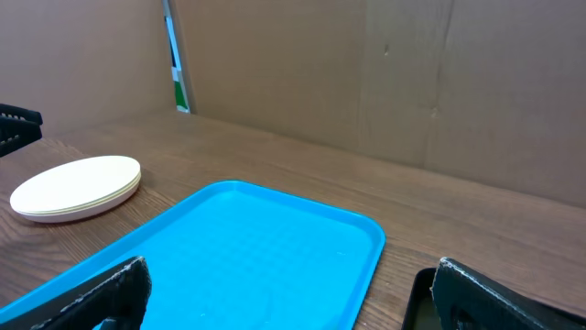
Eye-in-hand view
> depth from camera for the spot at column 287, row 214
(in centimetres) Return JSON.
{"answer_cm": 46}
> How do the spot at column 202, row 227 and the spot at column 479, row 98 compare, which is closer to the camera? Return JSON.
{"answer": "spot at column 202, row 227"}
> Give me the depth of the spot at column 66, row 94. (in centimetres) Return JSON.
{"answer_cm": 83}
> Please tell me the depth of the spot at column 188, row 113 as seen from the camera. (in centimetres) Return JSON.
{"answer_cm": 103}
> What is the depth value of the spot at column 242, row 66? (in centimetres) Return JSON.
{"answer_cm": 82}
